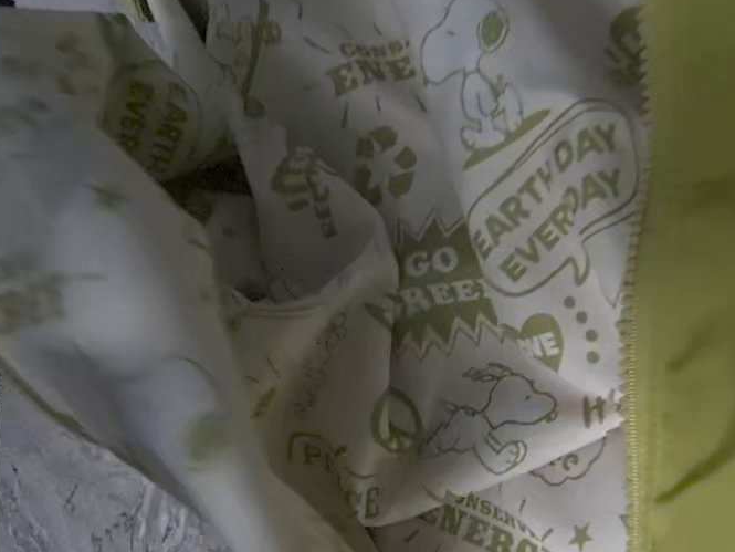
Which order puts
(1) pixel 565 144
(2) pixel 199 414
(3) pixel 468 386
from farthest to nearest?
(3) pixel 468 386 → (1) pixel 565 144 → (2) pixel 199 414

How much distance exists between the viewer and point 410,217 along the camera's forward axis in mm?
299

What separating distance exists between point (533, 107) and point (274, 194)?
0.343ft

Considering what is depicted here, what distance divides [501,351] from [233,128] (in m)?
0.13

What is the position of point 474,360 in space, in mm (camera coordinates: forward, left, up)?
(266, -40, -30)

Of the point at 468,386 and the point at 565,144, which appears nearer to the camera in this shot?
the point at 565,144

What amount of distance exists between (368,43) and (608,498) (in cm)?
18.8

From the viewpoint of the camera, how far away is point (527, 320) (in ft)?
0.81

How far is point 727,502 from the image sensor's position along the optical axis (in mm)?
174

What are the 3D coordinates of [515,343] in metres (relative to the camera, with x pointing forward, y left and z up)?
(0.253, -0.052, -0.023)

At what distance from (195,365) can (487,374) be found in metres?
0.12

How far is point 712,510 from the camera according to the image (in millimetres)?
176

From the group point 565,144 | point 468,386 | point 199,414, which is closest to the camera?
point 199,414

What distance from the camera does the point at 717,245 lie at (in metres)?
0.19

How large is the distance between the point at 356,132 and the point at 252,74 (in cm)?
5.3

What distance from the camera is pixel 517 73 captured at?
0.24 meters

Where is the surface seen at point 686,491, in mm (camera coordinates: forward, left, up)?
(183, -86, -54)

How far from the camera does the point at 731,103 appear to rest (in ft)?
0.65

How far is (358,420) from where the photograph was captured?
0.867ft

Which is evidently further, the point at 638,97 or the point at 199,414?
the point at 638,97

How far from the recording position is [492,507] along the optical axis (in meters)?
0.28

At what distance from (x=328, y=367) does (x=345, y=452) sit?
0.03 m

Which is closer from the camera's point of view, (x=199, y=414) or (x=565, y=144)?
(x=199, y=414)
